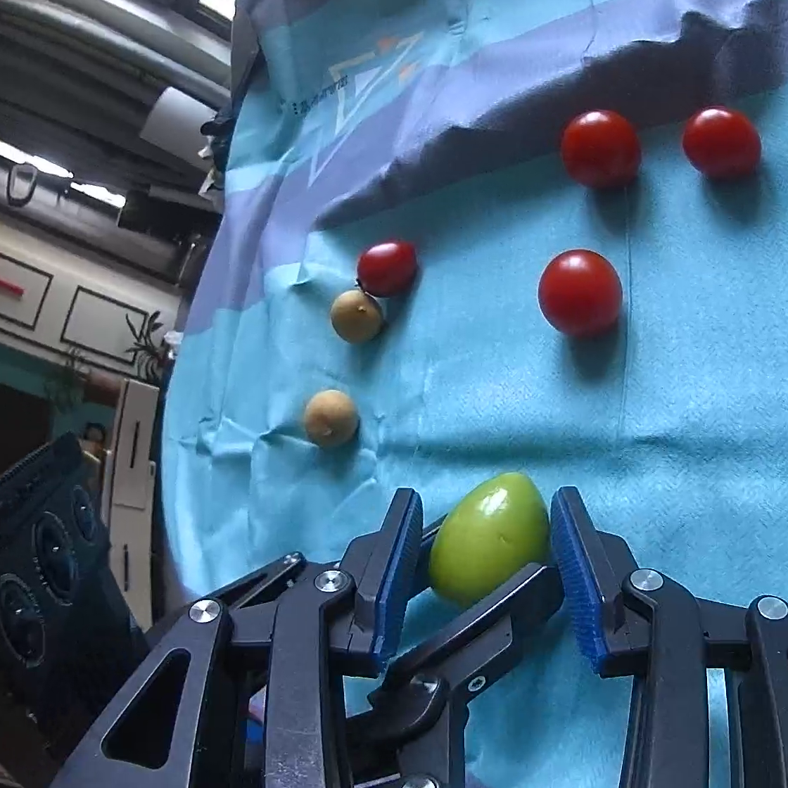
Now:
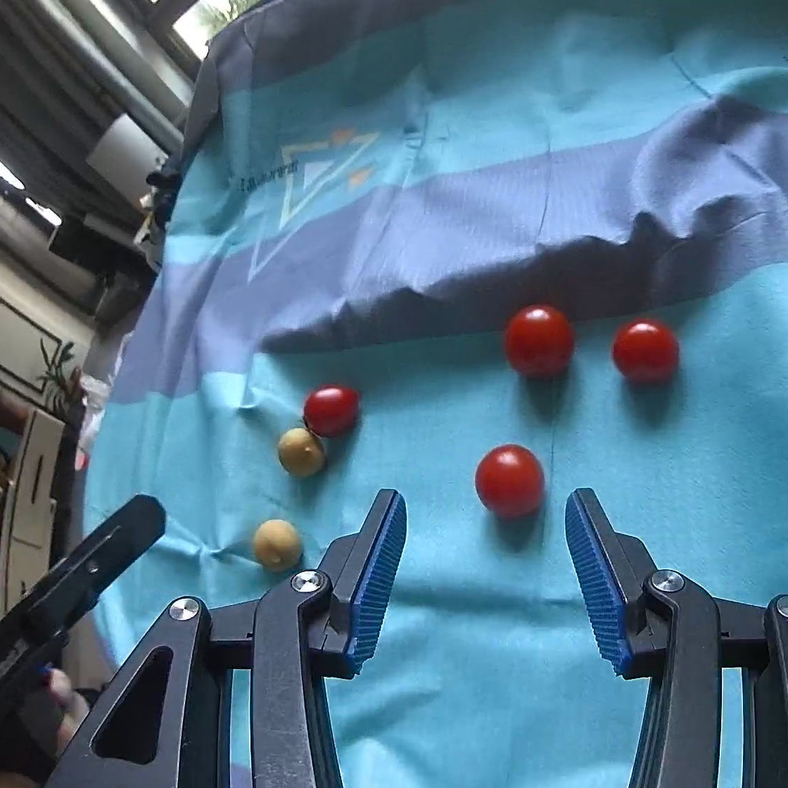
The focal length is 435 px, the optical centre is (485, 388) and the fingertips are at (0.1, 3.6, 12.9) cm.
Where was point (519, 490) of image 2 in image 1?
[593, 301]
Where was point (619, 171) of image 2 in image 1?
out of view
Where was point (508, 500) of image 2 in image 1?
[581, 316]
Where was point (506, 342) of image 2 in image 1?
[564, 153]
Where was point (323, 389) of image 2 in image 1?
[377, 246]
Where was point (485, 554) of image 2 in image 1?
[558, 390]
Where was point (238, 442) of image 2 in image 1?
[291, 318]
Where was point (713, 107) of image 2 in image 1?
out of view
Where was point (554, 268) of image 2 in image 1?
[605, 78]
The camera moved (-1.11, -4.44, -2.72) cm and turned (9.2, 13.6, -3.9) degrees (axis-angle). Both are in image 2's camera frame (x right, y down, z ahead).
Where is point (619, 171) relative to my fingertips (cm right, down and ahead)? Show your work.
Match in image 1: out of view, so can't triangulate
Estimated depth ≈ 21.2 cm
Right of the camera ≈ 7.5 cm
Down from the camera ≈ -12.0 cm
Offset = (right, down, depth) - fingertips = (7.5, -12.0, 21.2) - (0.1, 3.6, 12.9) = (7.4, -15.6, 8.3) cm
Between the fingers? no
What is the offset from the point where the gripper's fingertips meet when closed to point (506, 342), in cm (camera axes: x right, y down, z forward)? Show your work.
Match in image 1: (564, 153)
Lens distortion: too large to triangulate
Estimated depth ≈ 19.1 cm
Right of the camera = (x - centre x) × depth / focal length = (506 - 485) × 19.1 / 435 = 0.9 cm
Down from the camera = (y - centre y) × depth / focal length = (342 - 388) × 19.1 / 435 = -2.0 cm
Offset = (right, down, depth) - fingertips = (0.9, -2.0, 19.1) - (0.1, 3.6, 12.9) = (0.8, -5.6, 6.2) cm
Between the fingers? no
